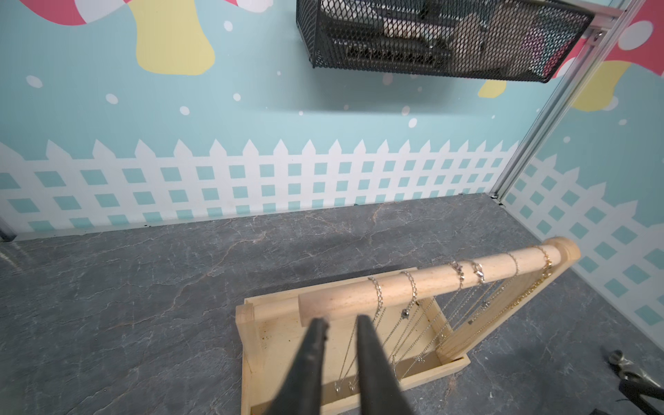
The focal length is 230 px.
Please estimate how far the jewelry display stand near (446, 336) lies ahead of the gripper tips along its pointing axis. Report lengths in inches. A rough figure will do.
7 in
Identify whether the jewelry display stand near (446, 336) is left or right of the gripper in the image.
right
